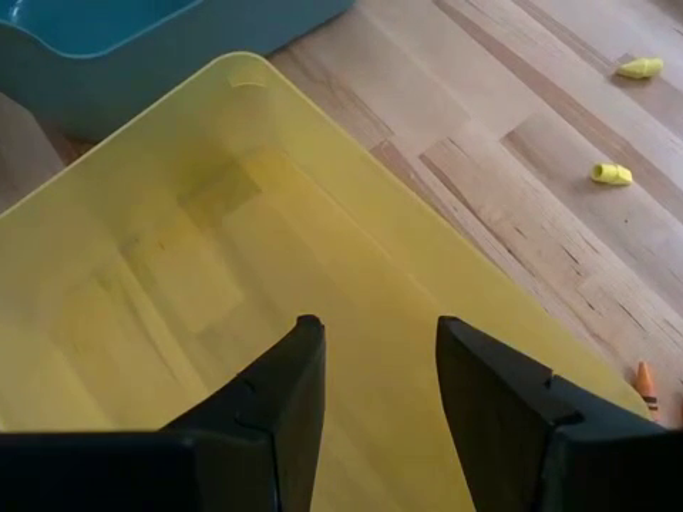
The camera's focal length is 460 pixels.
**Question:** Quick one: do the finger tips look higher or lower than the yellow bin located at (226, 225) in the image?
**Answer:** Lower

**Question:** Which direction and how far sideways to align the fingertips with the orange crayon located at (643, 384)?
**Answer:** Right by 14.0 cm

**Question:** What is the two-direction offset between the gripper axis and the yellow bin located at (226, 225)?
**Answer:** Left by 8.0 cm and down by 2.3 cm

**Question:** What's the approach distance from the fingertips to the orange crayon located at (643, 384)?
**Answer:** Roughly 9.8 cm

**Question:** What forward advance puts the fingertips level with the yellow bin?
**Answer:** Roughly 16.3 cm

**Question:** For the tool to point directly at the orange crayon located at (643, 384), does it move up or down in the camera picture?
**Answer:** Down

